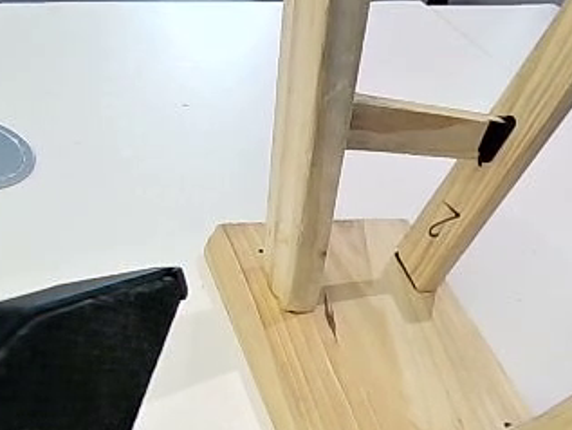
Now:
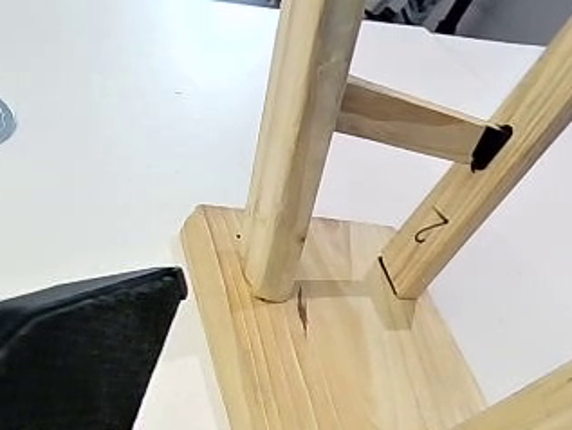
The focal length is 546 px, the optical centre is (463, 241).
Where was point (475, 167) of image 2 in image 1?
[482, 160]
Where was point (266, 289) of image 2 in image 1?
[294, 303]
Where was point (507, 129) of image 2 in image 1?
[510, 120]
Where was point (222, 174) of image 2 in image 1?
[237, 184]
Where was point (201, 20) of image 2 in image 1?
[198, 24]
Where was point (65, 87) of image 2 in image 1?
[77, 113]
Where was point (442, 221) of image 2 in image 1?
[454, 215]
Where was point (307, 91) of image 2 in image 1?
[314, 117]
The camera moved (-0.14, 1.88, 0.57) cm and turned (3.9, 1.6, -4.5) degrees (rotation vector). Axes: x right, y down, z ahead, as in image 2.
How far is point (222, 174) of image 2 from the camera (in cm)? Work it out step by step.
Match in image 1: (237, 184)
Lens distortion: small
Without the rotation = (237, 184) rotated by (-3.9, -1.6, 4.5) degrees = (224, 203)
Shift in y = 203 − 174 = 29 px
Pixels from centre = 203 − 241 = -38 px
Depth = (focal length × move down − pixels from centre × move ahead) / shift = (546 × 1.88 − (-38) × 0.57) / 29 = (1026.48 − (-21.66)) / 29 = 1048.14 / 29 = 36.1 cm
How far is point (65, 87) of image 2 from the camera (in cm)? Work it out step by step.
Match in image 1: (77, 113)
Lens distortion: small
Without the rotation = (77, 113) rotated by (-3.9, -1.6, 4.5) degrees = (70, 119)
Shift in y = 119 − 87 = 32 px
Pixels from centre = 119 − 241 = -122 px
Depth = (focal length × move down − pixels from centre × move ahead) / shift = (546 × 1.88 − (-122) × 0.57) / 32 = (1026.48 − (-69.54)) / 32 = 1096.02 / 32 = 34.3 cm
